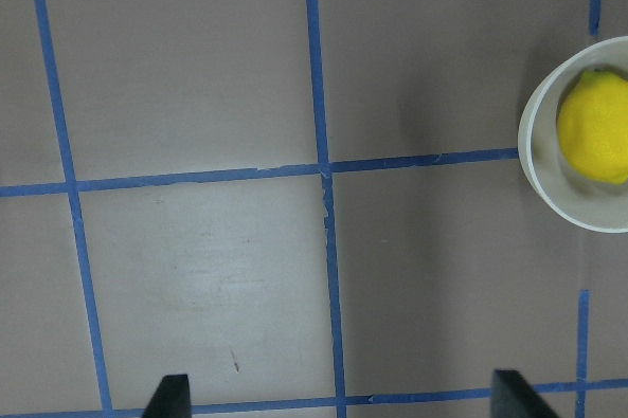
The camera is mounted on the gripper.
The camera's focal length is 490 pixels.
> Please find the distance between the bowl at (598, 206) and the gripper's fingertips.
Something like 368 mm.
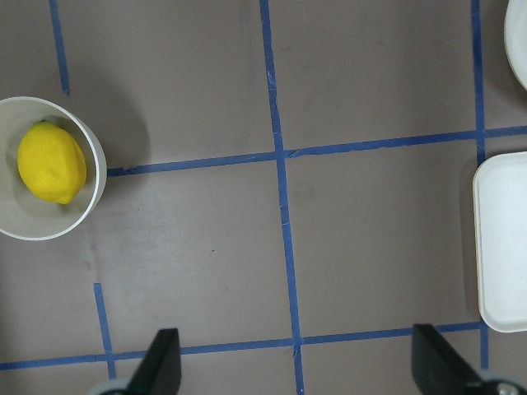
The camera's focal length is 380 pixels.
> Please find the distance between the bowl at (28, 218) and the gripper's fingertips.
Something like 399 mm.
